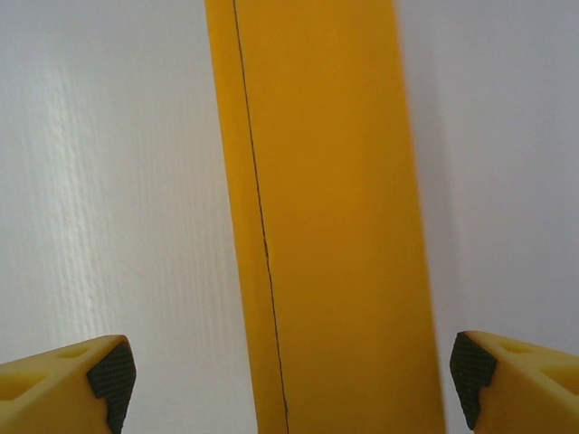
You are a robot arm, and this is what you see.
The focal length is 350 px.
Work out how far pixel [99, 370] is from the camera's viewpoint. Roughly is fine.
It's about 8 centimetres away.

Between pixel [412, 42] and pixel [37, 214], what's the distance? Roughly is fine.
Approximately 21 centimetres.

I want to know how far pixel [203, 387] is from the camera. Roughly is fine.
Depth: 17 centimetres.

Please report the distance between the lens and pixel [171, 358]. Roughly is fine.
Close to 17 centimetres.

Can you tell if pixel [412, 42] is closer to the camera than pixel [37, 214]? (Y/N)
N.

